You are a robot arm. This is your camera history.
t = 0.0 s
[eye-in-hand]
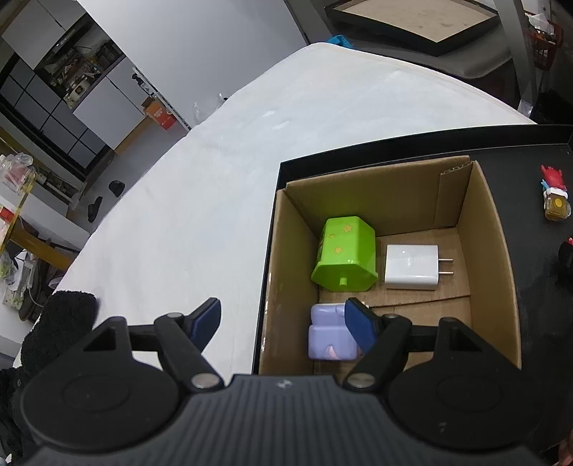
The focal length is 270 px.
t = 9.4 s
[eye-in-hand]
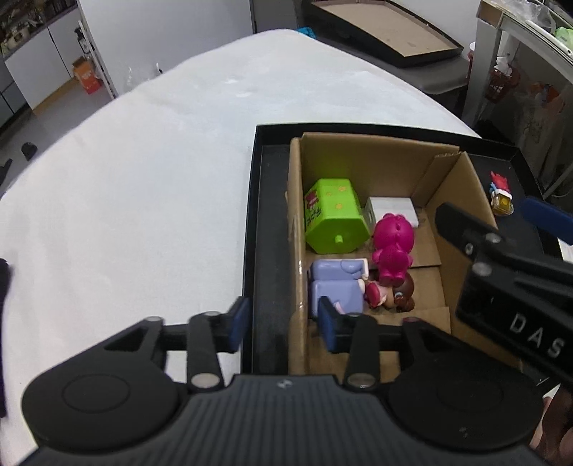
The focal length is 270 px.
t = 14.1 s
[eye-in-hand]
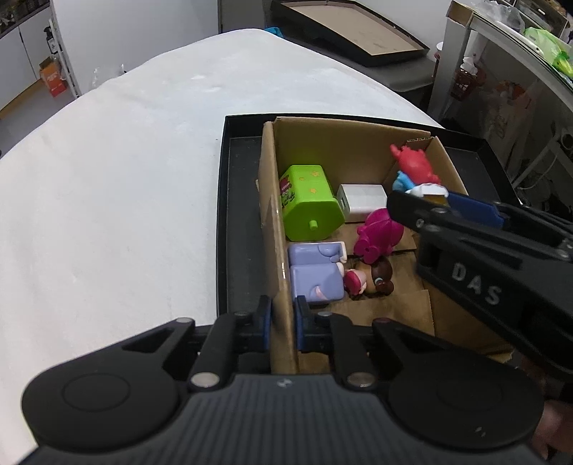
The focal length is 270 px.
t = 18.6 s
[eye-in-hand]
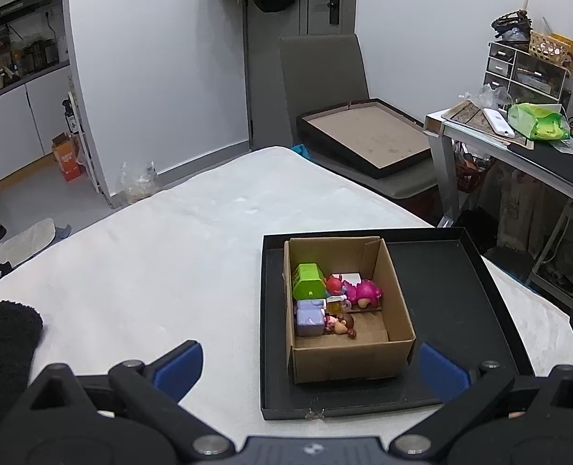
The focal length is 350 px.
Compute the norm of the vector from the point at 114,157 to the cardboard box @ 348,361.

62.6 inches

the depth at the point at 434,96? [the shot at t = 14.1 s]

20.2 inches

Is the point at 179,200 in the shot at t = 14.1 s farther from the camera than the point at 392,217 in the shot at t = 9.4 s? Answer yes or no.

yes

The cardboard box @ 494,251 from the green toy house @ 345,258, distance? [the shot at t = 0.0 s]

4.3 inches

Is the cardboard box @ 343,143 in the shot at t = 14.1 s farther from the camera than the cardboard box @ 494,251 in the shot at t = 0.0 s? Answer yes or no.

yes

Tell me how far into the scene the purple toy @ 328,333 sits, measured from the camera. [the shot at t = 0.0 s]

7.3 inches

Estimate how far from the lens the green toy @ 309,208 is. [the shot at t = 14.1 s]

8.0 inches

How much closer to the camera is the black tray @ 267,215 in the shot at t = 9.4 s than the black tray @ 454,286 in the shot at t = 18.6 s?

11.5 inches

